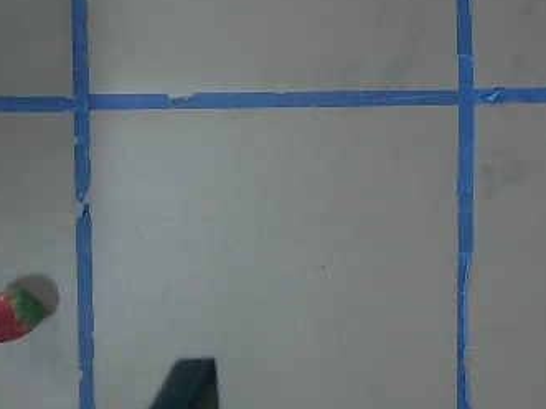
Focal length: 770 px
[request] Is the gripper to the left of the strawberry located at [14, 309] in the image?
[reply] no
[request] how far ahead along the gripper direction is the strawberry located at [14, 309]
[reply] around 0.296 m
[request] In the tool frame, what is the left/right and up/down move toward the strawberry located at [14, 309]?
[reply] 0.245 m to the left and 0.104 m down
